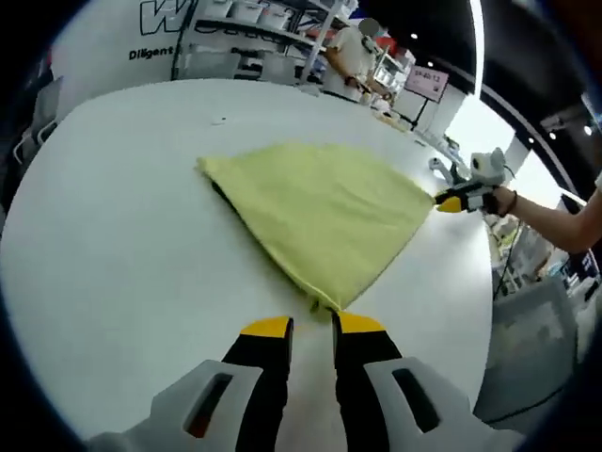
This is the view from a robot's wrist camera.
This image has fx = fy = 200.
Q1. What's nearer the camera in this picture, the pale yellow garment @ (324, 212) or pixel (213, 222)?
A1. pixel (213, 222)

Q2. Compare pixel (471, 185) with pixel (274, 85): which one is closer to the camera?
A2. pixel (471, 185)

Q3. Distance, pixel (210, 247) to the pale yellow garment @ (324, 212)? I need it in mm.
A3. 120 millimeters

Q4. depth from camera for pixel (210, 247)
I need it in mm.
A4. 144 millimeters

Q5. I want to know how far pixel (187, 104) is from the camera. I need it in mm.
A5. 341 millimeters

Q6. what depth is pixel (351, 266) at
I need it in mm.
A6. 171 millimeters

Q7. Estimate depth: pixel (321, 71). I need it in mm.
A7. 2477 millimeters

